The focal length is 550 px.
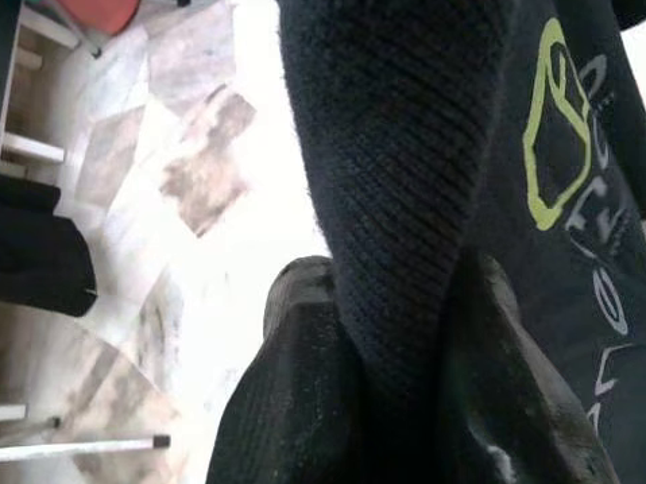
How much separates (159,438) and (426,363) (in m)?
1.171

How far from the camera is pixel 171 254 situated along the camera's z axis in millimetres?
1220

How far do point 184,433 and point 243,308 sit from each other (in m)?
0.282

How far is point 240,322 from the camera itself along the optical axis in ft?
3.453

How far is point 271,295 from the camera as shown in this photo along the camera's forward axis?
0.087 m

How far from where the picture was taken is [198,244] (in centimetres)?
116.8

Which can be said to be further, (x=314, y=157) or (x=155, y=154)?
(x=155, y=154)

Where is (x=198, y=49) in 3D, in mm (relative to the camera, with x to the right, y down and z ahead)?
(-292, -456, 1291)

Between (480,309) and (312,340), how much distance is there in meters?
0.020

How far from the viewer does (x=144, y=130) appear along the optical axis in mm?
1365

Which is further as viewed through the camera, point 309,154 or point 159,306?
point 159,306

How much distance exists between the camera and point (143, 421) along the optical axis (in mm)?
1186

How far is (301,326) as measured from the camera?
0.065m

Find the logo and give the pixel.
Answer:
[557,122]

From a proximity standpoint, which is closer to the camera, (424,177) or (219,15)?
(424,177)

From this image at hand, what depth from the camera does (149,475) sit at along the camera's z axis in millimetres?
1142

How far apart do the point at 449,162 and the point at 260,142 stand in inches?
42.37

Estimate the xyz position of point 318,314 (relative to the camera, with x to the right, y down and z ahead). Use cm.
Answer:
(0.0, 0.9, 6.7)
